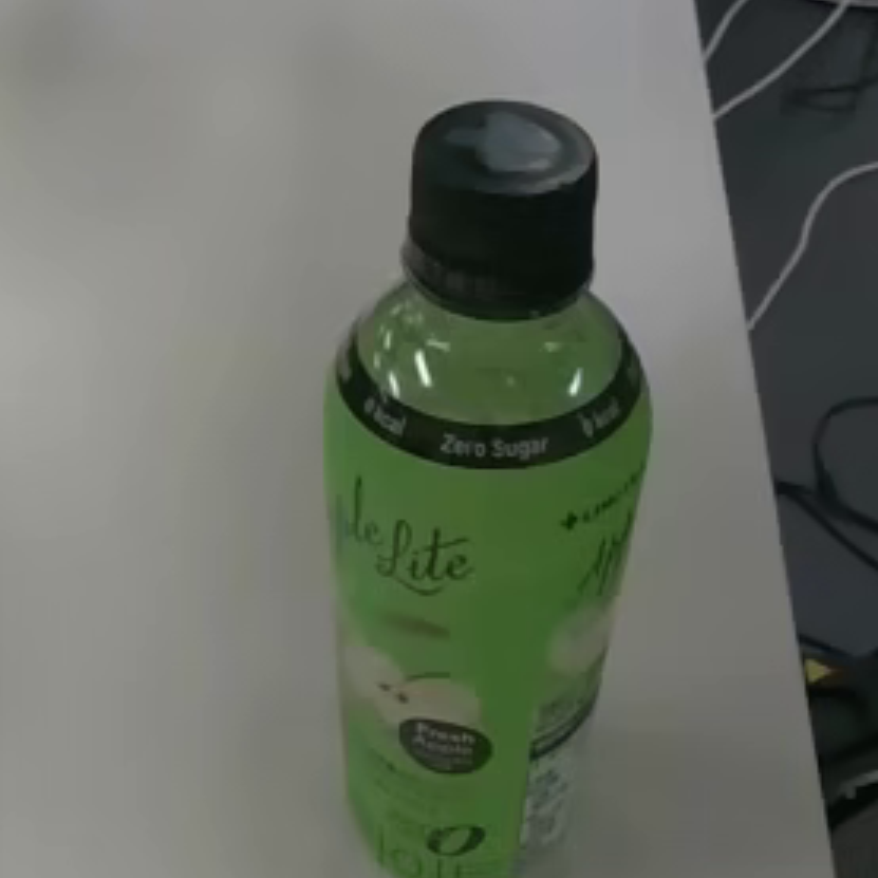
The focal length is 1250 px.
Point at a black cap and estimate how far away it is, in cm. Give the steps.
Position in the image: (496, 210)
Endpoints: (495, 316), (509, 101)
Span in pixels = √((509 − 495)² + (316 − 101)²) = 215 px
Physical span ≈ 3.5 cm
Depth = focal length × physical span ÷ span in pixels = 1250 × 3.5 ÷ 215 = 20.3 cm
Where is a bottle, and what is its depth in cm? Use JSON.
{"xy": [486, 458], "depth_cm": 21.4}
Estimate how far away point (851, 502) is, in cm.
150.6
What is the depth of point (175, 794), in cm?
35.4
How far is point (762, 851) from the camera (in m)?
0.36
